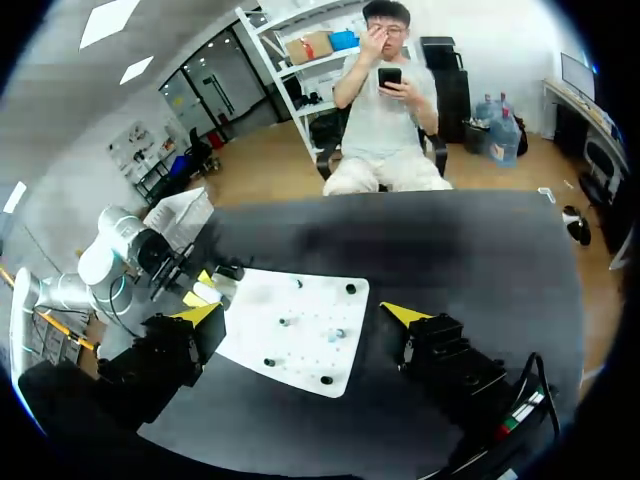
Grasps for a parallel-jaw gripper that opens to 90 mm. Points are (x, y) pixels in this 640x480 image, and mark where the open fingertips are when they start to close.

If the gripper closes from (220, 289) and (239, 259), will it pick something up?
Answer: No

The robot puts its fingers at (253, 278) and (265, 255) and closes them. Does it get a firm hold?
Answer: No

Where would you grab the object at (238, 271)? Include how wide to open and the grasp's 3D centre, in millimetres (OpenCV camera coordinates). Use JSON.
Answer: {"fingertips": [[229, 285], [240, 264]], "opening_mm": 46, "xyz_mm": [-134, 76, 364]}

